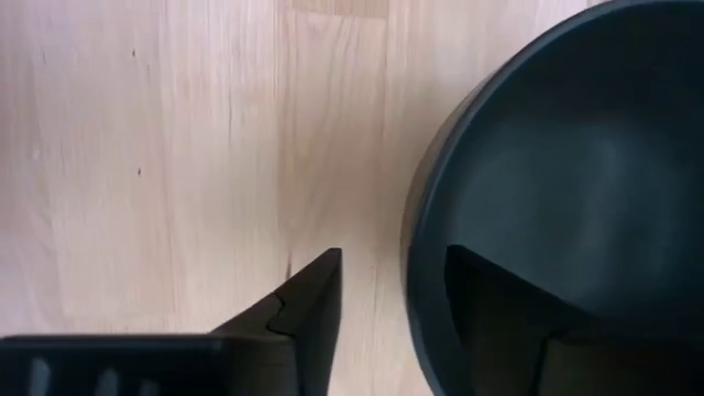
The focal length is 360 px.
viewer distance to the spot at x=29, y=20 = 13.6cm
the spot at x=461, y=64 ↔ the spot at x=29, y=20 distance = 17.7cm
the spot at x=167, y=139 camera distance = 15.1cm
